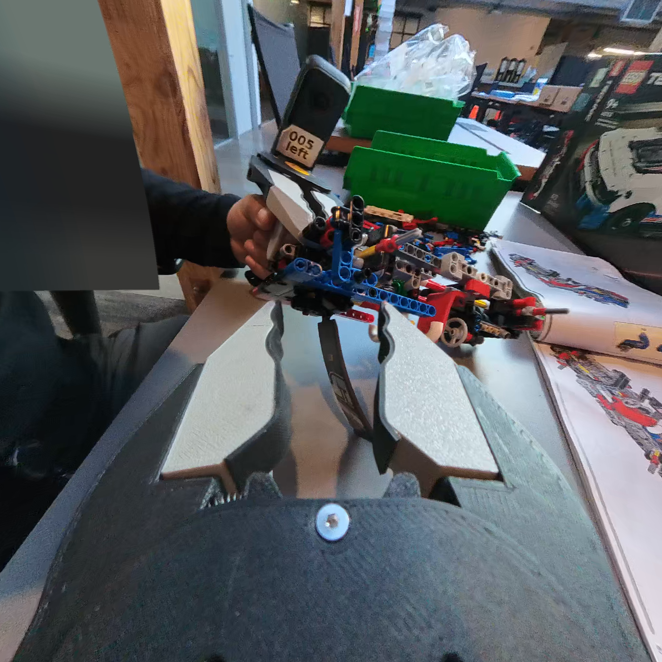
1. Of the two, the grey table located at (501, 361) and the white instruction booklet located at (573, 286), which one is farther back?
The white instruction booklet.
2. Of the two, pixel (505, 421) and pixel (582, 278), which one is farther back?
Pixel (582, 278).
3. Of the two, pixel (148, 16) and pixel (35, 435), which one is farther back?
Pixel (148, 16).
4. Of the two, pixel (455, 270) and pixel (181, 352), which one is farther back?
Pixel (181, 352).
